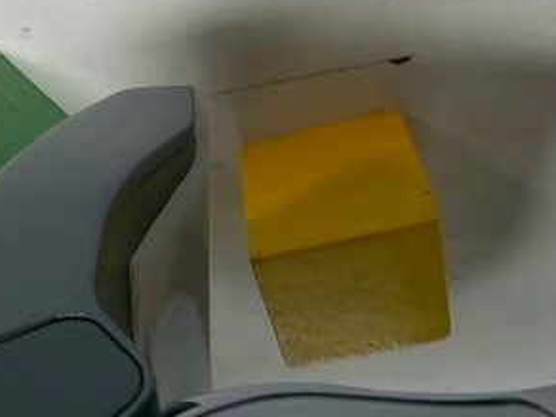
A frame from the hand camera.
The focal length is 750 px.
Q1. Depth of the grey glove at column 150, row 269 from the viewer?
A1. I can't answer that: there isn't a grey glove in the photo.

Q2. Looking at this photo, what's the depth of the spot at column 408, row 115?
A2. It's roughly 188mm from the lens.

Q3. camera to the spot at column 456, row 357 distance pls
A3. It's roughly 257mm from the lens.

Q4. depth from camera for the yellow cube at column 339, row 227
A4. 154mm, roughly.

